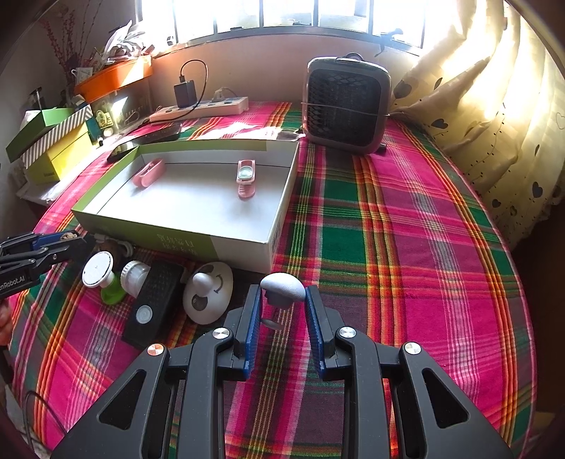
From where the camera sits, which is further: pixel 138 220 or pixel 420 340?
pixel 138 220

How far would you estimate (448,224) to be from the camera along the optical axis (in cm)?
18.9

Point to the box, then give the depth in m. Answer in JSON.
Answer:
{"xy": [212, 247], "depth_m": 0.141}

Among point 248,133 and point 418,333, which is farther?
point 248,133

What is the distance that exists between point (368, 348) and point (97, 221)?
0.238 meters

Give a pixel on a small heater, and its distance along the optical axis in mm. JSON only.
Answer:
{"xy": [348, 106], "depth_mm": 227}

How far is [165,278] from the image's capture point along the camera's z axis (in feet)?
0.423

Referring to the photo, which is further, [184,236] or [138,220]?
[138,220]

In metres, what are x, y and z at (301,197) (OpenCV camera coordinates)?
(0.020, -0.039, 0.212)

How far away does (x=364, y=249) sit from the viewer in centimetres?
16.9

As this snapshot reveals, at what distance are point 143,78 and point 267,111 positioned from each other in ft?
1.434

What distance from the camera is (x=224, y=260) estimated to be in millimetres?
150

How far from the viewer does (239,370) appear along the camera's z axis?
0.064 m

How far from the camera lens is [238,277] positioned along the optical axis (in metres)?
0.155

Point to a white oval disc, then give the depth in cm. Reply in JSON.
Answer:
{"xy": [208, 296], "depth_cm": 12.2}

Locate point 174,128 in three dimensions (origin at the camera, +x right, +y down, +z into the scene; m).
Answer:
(-0.205, -0.209, 0.346)

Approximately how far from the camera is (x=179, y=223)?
0.189 m

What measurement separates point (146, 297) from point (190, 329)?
1.41 inches

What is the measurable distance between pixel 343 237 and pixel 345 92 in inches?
7.24

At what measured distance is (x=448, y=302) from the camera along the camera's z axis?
0.131 metres

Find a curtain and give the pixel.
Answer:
(495, 106)
